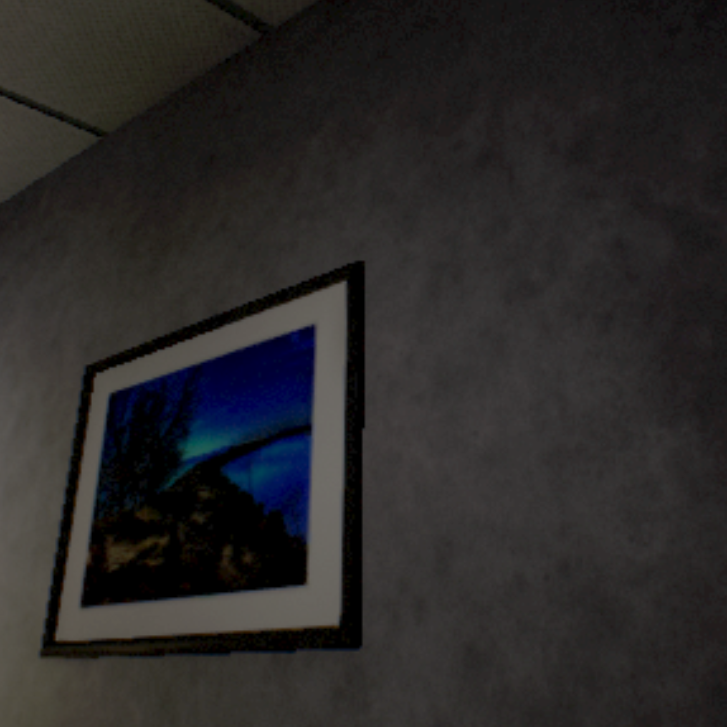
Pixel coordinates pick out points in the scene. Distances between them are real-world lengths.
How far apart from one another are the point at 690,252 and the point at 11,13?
2.34 m

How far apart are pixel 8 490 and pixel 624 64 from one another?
2619mm

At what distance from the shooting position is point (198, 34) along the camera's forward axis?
2.75m

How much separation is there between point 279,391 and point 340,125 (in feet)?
2.55

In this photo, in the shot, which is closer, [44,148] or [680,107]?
[680,107]

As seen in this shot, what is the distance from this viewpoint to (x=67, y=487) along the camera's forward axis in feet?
9.45

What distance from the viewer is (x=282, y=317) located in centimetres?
231

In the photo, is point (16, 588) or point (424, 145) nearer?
point (424, 145)

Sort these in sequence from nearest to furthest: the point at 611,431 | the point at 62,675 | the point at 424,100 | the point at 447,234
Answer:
1. the point at 611,431
2. the point at 447,234
3. the point at 424,100
4. the point at 62,675

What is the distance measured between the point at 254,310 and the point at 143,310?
65 cm

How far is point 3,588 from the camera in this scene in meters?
3.08

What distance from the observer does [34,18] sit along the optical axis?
8.92 ft

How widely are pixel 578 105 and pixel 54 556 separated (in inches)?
86.0

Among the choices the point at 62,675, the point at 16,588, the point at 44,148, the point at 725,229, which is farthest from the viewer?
the point at 44,148

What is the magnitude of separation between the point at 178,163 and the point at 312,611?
5.50 ft

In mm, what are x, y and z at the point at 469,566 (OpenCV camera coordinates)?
(230, 398, 1709)

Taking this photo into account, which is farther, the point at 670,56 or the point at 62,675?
the point at 62,675

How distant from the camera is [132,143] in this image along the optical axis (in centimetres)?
323

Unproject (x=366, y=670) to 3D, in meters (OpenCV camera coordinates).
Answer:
(0.03, 0.63, 1.86)

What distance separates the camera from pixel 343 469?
2015 mm

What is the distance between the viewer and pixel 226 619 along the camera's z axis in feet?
7.23

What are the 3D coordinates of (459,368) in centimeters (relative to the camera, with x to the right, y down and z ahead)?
(23, 0, 183)

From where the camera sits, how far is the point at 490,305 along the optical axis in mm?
1797
